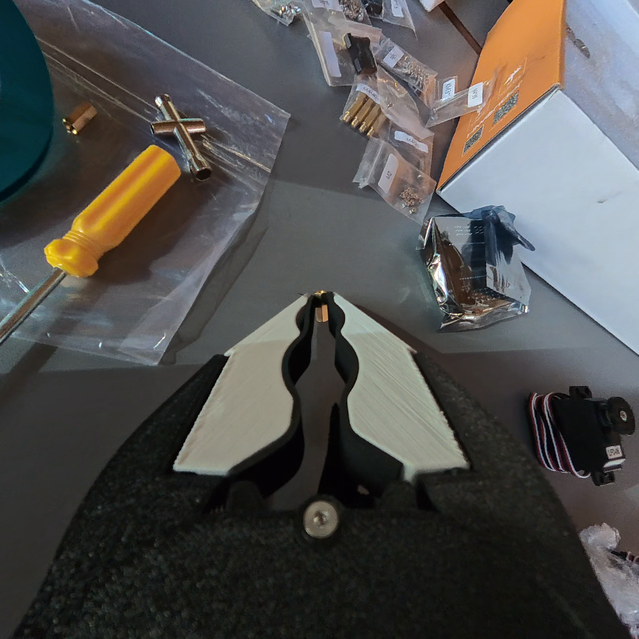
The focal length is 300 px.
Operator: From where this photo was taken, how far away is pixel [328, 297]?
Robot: 132 mm.
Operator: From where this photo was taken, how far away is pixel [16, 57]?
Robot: 122 mm.
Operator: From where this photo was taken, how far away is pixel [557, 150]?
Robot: 177 mm.
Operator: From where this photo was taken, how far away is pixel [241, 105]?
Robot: 186 mm.
